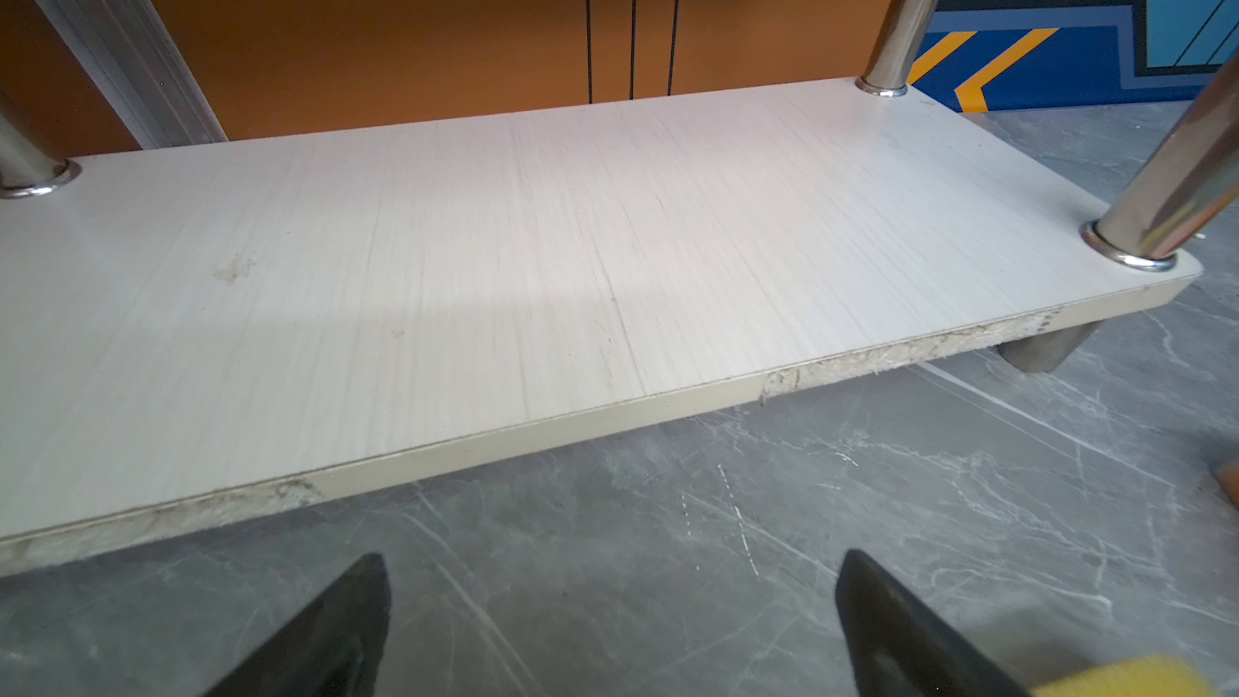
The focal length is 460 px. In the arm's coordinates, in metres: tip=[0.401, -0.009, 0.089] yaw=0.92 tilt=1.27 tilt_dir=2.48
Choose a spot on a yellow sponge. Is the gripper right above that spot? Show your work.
Yellow sponge: at (1151, 695)
Spot straight below the gripper: (607, 671)
Offset right in the picture ≈ 0.145 m
Offset up in the picture ≈ -0.012 m
Picture right, in the arm's axes = (cos(yaw), sin(yaw)) = (cos(0.92), sin(0.92)) = (0.606, 0.796)
Picture up, in the arm's axes = (-sin(yaw), cos(yaw)) = (-0.796, 0.606)
Move = offset right * picture right + offset up * picture up = 0.145 * (0.606, 0.796) + (-0.012) * (-0.796, 0.606) = (0.097, 0.108) m
Target = tip + move = (0.401, -0.009) + (0.097, 0.108) = (0.498, 0.099) m
Length of the move = sqrt(0.097^2 + 0.108^2) = 0.145 m
Lined up (within 0.02 m)? 0.145 >= 0.02, so no
